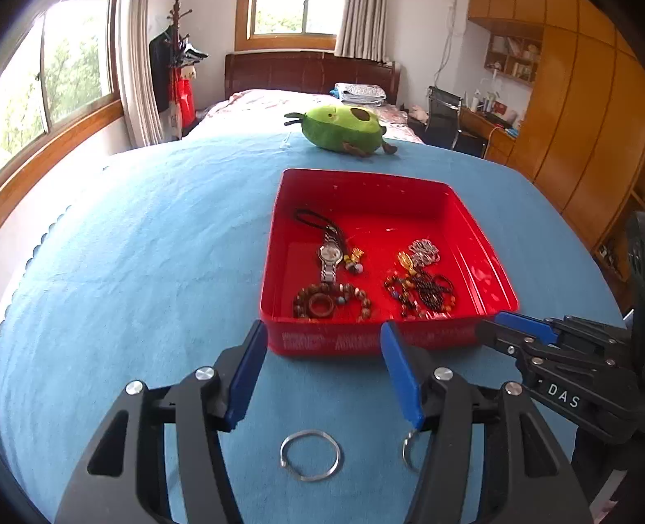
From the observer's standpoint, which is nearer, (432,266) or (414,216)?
(432,266)

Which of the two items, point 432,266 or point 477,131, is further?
point 477,131

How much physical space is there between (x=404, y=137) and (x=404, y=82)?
1.22 m

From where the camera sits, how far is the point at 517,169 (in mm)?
1528

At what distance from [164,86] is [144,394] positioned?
2.38 meters

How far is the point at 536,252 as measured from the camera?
14.50 inches

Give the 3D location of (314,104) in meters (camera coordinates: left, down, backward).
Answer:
(0.072, -1.337, -1.852)

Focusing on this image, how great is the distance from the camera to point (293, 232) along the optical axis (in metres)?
0.34

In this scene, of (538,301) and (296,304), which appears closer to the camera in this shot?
(296,304)

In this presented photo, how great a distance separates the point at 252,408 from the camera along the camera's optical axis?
18.5 cm

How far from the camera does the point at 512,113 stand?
73.29 inches

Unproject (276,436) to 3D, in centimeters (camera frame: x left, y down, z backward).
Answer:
(3.9, 14.4, -17.0)

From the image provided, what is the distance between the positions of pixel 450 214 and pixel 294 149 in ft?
1.19

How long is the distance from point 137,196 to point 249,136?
0.33 m

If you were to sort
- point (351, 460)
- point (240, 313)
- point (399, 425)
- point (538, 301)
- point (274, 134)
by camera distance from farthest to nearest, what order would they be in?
point (274, 134), point (538, 301), point (240, 313), point (399, 425), point (351, 460)

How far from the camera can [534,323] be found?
0.441 ft

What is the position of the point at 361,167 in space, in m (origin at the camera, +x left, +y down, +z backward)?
(-0.079, -0.191, -0.482)

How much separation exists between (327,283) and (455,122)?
2.20 meters

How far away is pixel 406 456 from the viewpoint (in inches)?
6.37

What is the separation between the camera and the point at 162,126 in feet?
5.28

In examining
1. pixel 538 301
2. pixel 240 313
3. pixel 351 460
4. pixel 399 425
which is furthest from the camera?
pixel 538 301

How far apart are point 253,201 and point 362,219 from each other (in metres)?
0.17

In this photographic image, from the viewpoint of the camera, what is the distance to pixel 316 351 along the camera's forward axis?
214 millimetres
